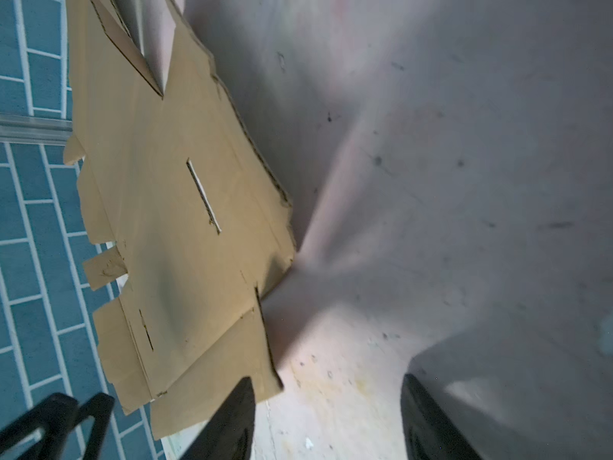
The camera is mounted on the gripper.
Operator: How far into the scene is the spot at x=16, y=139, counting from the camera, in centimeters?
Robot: 50.3 centimeters
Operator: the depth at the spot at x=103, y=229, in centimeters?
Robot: 41.9 centimeters
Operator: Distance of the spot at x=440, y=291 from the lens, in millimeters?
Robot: 80 millimeters
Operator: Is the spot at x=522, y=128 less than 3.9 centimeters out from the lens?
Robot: no
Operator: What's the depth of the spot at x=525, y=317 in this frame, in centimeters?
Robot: 6.5 centimeters
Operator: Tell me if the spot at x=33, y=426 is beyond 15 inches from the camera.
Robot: no
